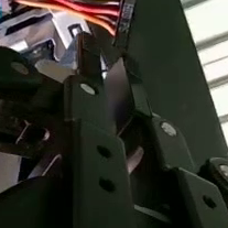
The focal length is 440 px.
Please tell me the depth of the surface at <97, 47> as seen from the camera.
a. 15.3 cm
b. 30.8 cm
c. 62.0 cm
a
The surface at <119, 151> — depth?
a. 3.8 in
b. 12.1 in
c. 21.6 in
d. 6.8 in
a
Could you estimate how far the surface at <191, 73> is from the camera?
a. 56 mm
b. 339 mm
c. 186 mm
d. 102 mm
c
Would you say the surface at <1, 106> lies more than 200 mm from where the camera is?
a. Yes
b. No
b
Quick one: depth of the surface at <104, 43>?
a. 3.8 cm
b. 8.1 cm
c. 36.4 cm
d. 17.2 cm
d
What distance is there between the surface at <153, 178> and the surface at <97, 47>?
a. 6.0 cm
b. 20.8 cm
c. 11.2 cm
a
